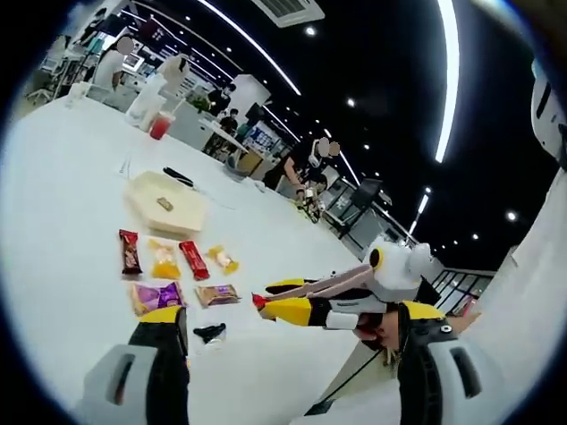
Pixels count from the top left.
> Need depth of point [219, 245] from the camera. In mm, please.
418 mm
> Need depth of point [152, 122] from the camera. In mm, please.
627 mm
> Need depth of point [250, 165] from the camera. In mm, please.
4673 mm
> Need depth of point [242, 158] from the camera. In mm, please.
4682 mm
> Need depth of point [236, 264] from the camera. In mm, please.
402 mm
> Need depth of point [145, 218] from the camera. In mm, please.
296 mm
